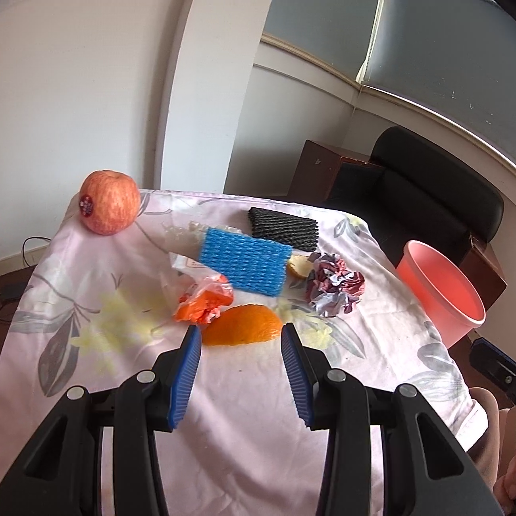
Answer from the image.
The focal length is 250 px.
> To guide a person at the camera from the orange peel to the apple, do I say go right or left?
left
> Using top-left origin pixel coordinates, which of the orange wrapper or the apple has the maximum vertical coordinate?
the orange wrapper
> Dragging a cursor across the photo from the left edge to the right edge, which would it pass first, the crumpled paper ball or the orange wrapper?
the orange wrapper
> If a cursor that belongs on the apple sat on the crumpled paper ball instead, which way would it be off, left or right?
right
